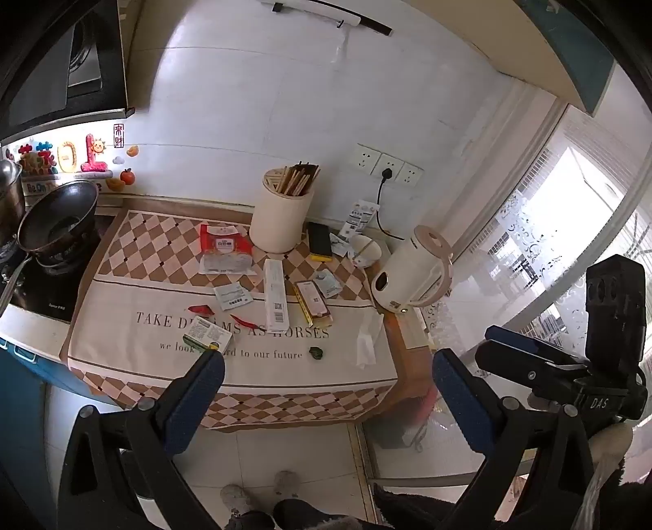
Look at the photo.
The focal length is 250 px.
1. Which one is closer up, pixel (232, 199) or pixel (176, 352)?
pixel (176, 352)
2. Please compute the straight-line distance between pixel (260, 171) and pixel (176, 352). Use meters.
0.723
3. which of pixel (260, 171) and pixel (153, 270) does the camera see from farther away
pixel (260, 171)
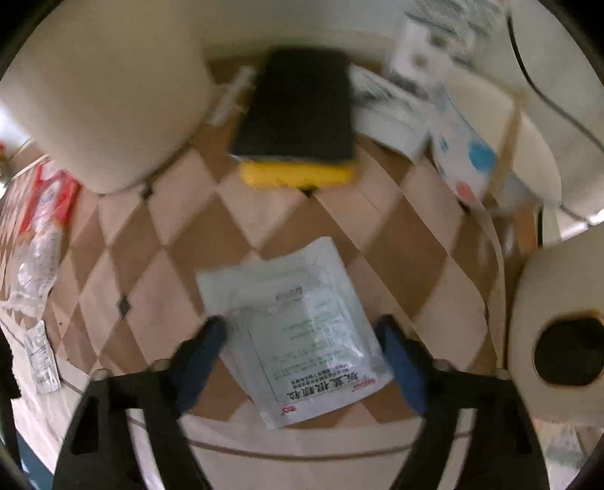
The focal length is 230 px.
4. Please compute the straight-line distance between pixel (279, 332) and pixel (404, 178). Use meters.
0.128
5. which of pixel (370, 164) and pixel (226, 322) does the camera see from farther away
pixel (370, 164)
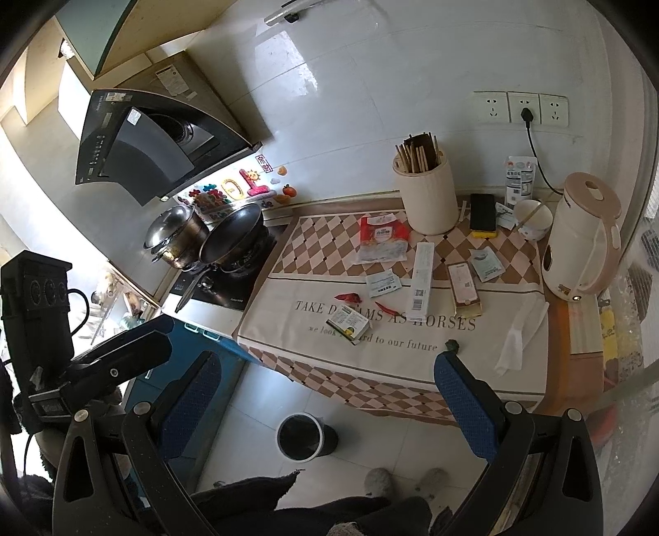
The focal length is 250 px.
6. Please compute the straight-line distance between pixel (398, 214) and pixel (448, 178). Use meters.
0.216
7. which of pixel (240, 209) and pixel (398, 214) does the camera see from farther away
pixel (240, 209)
